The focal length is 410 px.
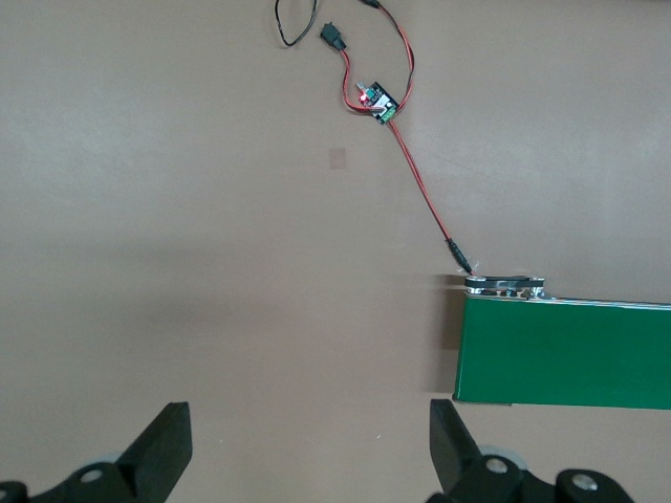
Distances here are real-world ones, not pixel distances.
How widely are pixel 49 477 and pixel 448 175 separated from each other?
0.78 metres

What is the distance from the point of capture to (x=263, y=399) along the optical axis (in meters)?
0.63

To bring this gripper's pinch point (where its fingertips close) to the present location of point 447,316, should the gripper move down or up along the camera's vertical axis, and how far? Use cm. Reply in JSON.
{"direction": "down", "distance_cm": 3.1}

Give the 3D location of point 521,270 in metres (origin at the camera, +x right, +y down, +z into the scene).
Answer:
(0.276, 0.023, 0.612)

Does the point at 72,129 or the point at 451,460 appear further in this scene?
the point at 72,129

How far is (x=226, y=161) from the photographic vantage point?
576 millimetres

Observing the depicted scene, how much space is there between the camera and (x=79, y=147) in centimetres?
56.7

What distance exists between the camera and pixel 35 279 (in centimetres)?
59.3

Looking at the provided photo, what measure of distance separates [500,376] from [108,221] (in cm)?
60.0

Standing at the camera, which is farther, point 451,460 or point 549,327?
point 549,327

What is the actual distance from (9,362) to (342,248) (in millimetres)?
531

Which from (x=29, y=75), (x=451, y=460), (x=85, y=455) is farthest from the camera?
(x=85, y=455)

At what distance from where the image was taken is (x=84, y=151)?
56.8 cm

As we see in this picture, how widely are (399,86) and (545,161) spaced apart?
0.24 metres

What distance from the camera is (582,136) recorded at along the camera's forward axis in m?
0.58

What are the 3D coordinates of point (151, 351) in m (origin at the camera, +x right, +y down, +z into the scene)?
(-0.285, 0.146, 0.615)

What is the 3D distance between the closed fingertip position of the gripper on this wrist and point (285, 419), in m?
0.52

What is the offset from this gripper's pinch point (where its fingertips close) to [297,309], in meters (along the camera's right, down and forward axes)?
(-0.052, 0.018, 0.448)

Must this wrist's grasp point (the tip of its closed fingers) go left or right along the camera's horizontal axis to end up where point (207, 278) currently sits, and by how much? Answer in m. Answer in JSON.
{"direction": "left", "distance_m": 0.185}

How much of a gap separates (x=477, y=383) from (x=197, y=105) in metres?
0.55

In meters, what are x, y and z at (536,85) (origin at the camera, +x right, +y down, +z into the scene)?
(0.279, -0.241, 0.570)

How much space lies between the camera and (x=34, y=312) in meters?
0.60

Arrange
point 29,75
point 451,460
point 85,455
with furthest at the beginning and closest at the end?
point 85,455
point 29,75
point 451,460

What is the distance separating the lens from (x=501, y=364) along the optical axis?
22.07 inches

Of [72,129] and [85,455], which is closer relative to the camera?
[72,129]

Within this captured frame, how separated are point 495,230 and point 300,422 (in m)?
0.42

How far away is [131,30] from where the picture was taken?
54.6cm
